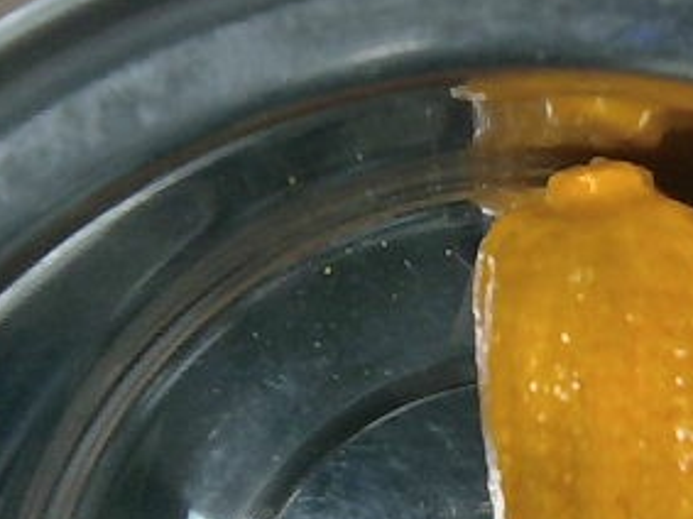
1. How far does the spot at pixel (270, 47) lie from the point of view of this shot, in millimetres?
163 millimetres
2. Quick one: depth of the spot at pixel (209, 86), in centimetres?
16.5 centimetres
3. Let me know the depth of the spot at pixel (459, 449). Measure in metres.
0.230 metres
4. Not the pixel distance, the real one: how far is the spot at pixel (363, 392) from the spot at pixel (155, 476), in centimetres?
4.4 centimetres
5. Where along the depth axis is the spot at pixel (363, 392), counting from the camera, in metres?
0.232 metres
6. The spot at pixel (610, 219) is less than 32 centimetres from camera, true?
yep
